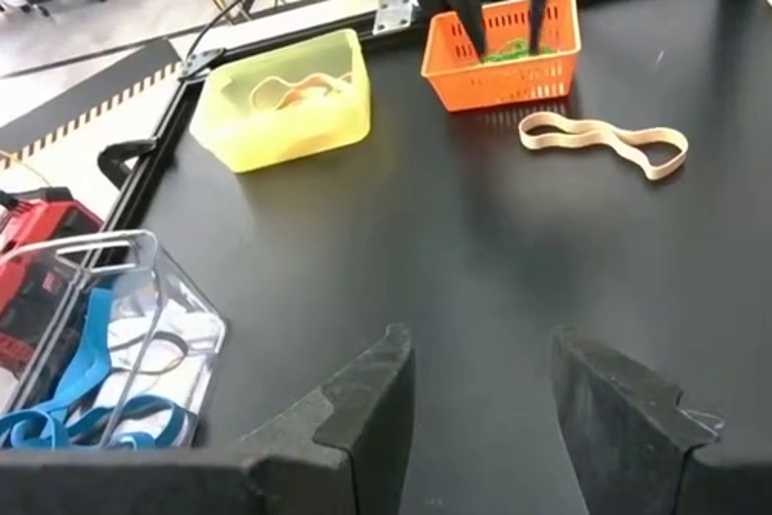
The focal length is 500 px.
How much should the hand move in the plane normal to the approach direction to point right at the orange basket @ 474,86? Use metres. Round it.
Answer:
Right by 0.02 metres and up by 0.05 metres.
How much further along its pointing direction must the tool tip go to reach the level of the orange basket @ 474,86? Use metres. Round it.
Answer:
0.43 metres.
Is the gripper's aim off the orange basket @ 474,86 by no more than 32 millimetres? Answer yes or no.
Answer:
No.
